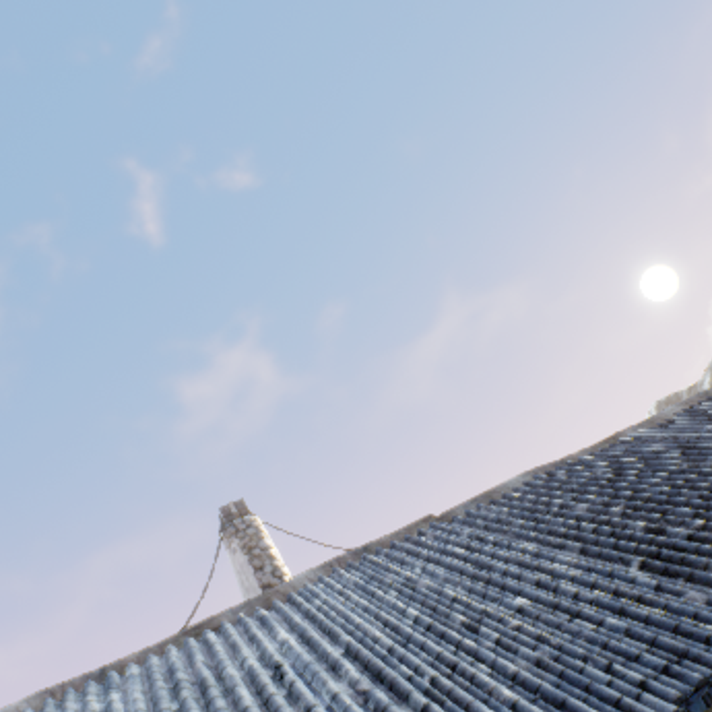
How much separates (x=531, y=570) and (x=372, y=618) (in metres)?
1.47

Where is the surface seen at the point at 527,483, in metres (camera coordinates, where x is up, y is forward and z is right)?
(-1.68, 8.25, 2.22)

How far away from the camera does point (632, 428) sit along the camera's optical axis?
30.0 feet

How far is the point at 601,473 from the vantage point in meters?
7.71

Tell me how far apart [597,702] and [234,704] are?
9.38ft

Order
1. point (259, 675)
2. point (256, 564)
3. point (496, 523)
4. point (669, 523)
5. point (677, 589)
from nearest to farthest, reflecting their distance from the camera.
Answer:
1. point (677, 589)
2. point (259, 675)
3. point (669, 523)
4. point (496, 523)
5. point (256, 564)

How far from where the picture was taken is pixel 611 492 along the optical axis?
6845mm

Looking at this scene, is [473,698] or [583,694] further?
[473,698]

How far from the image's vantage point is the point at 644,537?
216 inches

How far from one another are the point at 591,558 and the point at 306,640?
262 cm

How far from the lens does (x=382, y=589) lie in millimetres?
6351

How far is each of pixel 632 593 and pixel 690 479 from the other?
8.17ft

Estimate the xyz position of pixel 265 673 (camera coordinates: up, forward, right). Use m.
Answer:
(-2.64, 5.39, -0.73)

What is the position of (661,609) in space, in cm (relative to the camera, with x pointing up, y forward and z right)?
(-173, 424, 207)

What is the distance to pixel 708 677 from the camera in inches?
134

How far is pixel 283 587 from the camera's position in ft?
23.7

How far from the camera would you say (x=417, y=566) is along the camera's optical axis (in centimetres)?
656

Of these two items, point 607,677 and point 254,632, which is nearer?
point 607,677

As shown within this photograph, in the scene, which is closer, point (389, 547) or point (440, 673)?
point (440, 673)

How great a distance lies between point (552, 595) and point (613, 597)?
1.73 ft

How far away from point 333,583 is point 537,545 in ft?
7.16

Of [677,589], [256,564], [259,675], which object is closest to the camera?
[677,589]

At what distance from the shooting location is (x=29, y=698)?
20.8 feet
